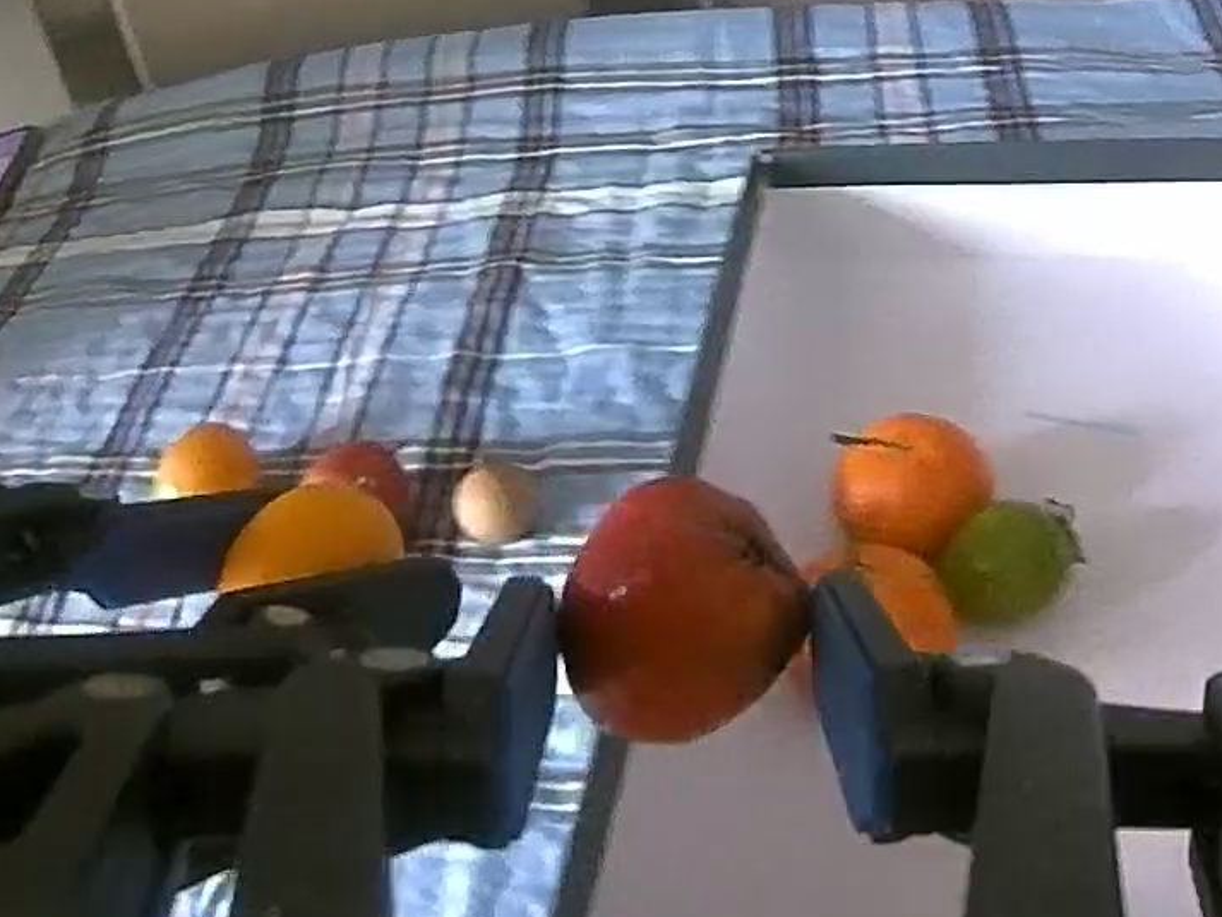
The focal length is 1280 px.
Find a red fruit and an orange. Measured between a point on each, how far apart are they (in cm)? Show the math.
Red fruit: pixel (677, 605), depth ≈ 13.4 cm
Orange: pixel (916, 482), depth ≈ 29.5 cm
Offset across the image ≈ 5.8 cm
Depth offset = 29.5 − 13.4 = 16.1 cm
Total distance = √(offset across the image² + depth offset²) = √(5.8² + 16.1²) = 17.1 cm
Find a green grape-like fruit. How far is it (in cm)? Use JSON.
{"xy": [1012, 559], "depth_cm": 27.7}
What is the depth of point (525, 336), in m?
0.420
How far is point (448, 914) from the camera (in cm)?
24.6
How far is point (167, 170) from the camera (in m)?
0.555
